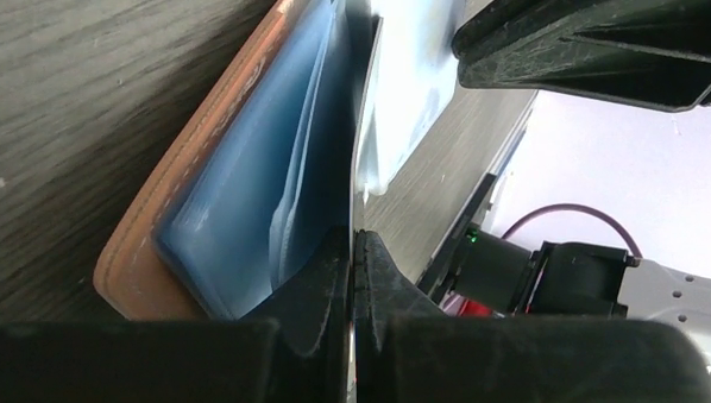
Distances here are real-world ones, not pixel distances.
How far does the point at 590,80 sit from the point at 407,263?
0.618ft

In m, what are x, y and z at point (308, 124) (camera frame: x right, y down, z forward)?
(-0.010, -0.017, 0.111)

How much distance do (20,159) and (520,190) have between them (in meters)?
0.76

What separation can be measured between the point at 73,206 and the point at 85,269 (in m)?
0.01

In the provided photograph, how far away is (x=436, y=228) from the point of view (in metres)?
0.39

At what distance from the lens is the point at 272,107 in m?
0.10

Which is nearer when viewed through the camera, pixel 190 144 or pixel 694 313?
pixel 190 144

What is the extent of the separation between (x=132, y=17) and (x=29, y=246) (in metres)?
0.04

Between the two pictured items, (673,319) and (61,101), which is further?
(673,319)

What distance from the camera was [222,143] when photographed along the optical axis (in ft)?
0.29

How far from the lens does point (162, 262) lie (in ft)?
0.29

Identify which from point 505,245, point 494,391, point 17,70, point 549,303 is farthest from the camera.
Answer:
point 505,245

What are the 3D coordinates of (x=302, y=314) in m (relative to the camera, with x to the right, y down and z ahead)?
(-0.008, 0.018, 0.082)

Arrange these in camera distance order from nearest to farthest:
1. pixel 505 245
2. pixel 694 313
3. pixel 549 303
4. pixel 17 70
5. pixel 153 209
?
pixel 17 70, pixel 153 209, pixel 694 313, pixel 549 303, pixel 505 245

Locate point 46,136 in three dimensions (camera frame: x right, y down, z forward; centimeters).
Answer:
(-4.3, -0.9, 7.0)

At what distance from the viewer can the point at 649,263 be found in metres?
0.40

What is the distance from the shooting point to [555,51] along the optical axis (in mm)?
161

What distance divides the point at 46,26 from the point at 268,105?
0.04 meters

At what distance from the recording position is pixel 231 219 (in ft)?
0.31

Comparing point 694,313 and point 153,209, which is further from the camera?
point 694,313

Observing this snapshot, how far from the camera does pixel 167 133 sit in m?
0.09

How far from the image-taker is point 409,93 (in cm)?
16.4

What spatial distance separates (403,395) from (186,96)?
7.5cm
